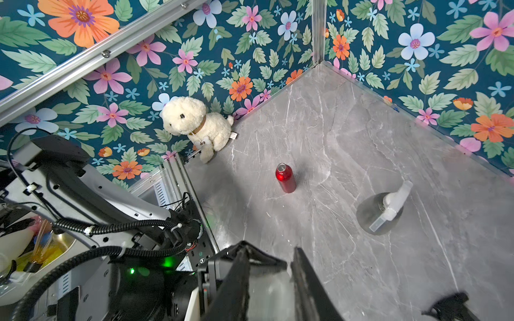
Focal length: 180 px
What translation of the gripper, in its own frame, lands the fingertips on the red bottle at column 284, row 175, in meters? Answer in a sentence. Measured from the fingertips in the end effector's frame, the red bottle at column 284, row 175 lies 0.048 m to the right, 0.164 m down and 0.340 m forward.
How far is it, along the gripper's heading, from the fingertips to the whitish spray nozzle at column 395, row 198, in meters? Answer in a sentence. Counting only the direction the gripper points, the whitish spray nozzle at column 395, row 198 is ahead of the jaw tips by 0.193 m.
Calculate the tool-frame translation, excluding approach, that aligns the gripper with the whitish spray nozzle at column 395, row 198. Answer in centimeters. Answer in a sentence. In the gripper's frame, pointing the fingers straight at the whitish spray nozzle at column 395, row 198 calls for a shift of 22.6 cm to the right and 11.6 cm down.
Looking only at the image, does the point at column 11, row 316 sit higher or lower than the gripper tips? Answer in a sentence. The point at column 11, row 316 is lower in the image.
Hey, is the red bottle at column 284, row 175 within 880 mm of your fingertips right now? yes
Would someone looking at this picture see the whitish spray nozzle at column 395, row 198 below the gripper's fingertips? No.
